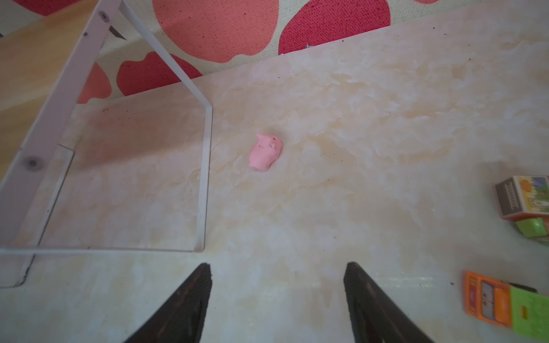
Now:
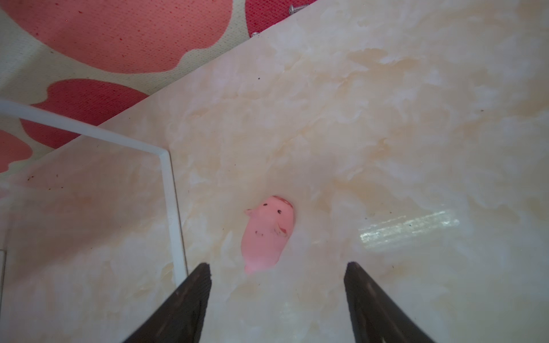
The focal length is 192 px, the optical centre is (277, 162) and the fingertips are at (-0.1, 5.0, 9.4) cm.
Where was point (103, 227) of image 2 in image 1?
[154, 145]
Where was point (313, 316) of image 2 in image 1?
[279, 201]
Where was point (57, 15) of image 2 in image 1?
[177, 16]
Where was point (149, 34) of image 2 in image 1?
[220, 38]
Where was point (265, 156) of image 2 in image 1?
[272, 118]
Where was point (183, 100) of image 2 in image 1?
[228, 81]
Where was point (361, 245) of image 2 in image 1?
[314, 168]
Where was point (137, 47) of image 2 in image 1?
[210, 44]
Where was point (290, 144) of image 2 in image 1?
[288, 114]
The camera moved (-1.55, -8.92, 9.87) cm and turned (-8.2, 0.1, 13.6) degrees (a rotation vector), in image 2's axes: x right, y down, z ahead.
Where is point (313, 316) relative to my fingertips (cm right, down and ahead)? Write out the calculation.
Same point in image 1: (279, 201)
Lens distortion: small
With the camera's turn undone = (279, 201) rotated by (8.2, -0.1, -13.6) degrees = (284, 172)
Shift in y = 172 − 316 = -144 px
Pixels from centre = 172 − 162 = 10 px
Depth = (focal length × move down − pixels from centre × move ahead) / shift = (192 × (-8.92) − 10 × 9.87) / (-144) = (-1712.64 − 98.7) / (-144) = -1811.34 / (-144) = 12.6 cm
Right of the camera ≈ 2.4 cm
Down from the camera ≈ 9.5 cm
From the fingertips = (right, down, depth) − fingertips = (2.4, 9.5, 12.6) − (-0.1, 5.0, 9.4) = (2.5, 4.5, 3.2) cm
Would the fingertips close on that exact spot? no
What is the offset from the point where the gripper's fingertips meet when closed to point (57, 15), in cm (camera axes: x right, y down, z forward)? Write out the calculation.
Same point in image 1: (177, 16)
Lens distortion: small, but non-square pixels can throw off triangulation
Estimated depth ≈ 16.2 cm
Right of the camera ≈ -18.7 cm
Down from the camera ≈ -11.6 cm
From the fingertips = (right, down, depth) − fingertips = (-18.7, -11.6, 16.2) − (-0.1, 5.0, 9.4) = (-18.6, -16.6, 6.8) cm
Would the fingertips close on that exact spot? no
